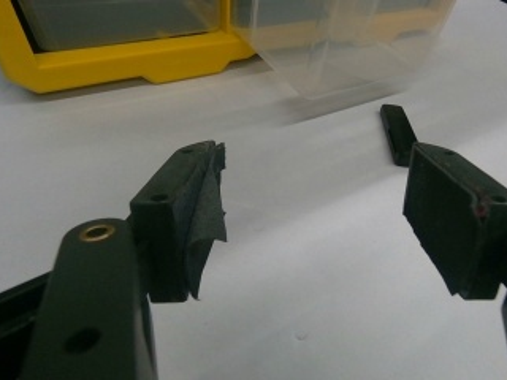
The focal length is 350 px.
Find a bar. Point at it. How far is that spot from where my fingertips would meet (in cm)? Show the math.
Where the fingertips would meet: at (311, 175), depth ~ 10.8 cm
Bar: at (396, 133), depth ~ 23.0 cm
Forward = object depth - fingertip depth = 23.0 - 10.8 = 12.2 cm
Right of the fingertips ~ 6.2 cm
Down from the fingertips ~ -3.3 cm
Total distance = sqrt(forward**2 + right**2 + down**2) = sqrt(12.2**2 + 6.2**2 + (-3.3)**2) = 14.1 cm
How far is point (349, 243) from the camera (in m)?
0.170
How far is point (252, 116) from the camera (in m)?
0.231
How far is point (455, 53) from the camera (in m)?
0.362
